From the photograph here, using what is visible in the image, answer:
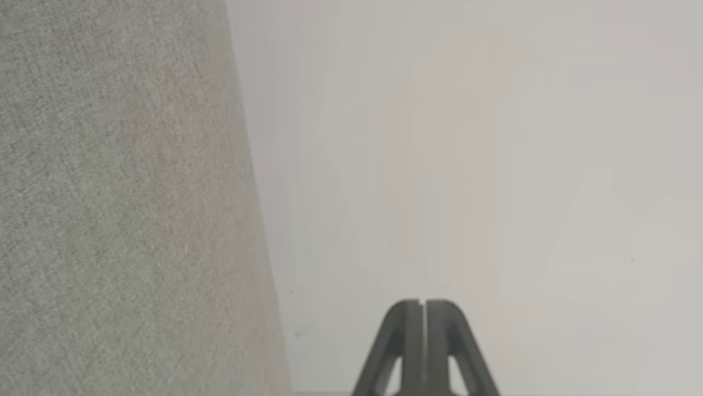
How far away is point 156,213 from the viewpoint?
11.76 inches

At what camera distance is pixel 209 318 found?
35.3cm

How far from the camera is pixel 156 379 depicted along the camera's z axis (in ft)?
0.929

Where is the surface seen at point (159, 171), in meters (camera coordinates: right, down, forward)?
(-0.088, -0.012, 0.302)

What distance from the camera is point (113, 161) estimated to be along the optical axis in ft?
0.856

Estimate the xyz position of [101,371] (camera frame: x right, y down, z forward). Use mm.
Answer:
(-95, 67, 242)

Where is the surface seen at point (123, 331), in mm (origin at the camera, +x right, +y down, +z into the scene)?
(-92, 55, 258)

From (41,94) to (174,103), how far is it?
0.363 ft

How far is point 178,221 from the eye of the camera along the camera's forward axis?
32.1 cm

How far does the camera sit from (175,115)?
0.330m

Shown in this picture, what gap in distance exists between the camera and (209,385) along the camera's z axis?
0.346m

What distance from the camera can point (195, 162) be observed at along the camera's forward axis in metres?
0.352

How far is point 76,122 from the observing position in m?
0.239
